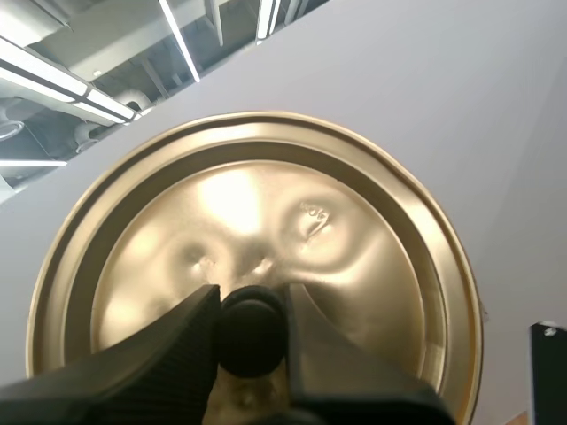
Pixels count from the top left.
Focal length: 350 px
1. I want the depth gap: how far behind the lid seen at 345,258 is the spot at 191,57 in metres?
Approximately 2.400 m
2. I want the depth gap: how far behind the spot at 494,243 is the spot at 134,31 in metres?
Approximately 1.791 m
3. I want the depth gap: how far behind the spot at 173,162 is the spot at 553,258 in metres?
Approximately 0.449 m
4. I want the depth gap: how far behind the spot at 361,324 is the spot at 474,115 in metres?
Approximately 0.393 m
